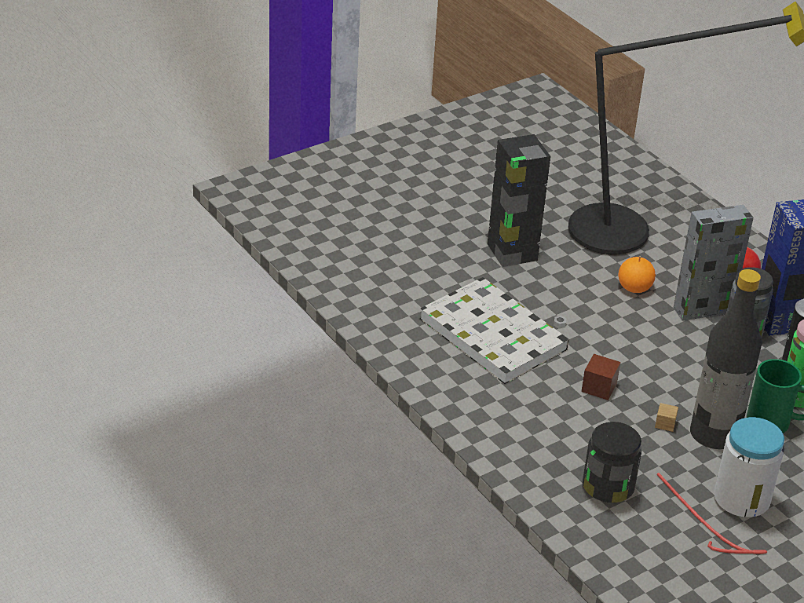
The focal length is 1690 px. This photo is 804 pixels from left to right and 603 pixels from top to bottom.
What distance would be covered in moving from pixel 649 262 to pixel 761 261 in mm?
235

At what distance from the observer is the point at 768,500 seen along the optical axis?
242.6cm

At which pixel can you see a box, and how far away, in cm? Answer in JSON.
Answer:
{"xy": [518, 199], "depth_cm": 280.1}

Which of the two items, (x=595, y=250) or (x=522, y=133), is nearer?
(x=595, y=250)

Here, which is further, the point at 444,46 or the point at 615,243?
the point at 444,46

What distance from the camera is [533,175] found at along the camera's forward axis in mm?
2780

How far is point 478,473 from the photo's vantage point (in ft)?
8.142

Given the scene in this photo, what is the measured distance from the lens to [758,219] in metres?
4.465

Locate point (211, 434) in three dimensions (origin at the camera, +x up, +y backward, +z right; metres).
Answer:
(-0.292, -3.710, -0.418)

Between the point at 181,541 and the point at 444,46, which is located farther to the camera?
the point at 444,46

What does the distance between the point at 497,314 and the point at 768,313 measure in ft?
1.459

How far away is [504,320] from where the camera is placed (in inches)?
107.52

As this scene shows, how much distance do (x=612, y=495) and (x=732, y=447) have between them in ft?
0.607

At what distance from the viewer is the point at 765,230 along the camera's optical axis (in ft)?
14.525

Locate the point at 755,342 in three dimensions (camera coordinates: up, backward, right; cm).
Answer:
(-6.0, -243.9, 51.1)

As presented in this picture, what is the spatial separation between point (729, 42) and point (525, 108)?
211.3cm

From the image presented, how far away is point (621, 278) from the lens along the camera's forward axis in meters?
2.824

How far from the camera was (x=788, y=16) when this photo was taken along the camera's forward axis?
8.834ft
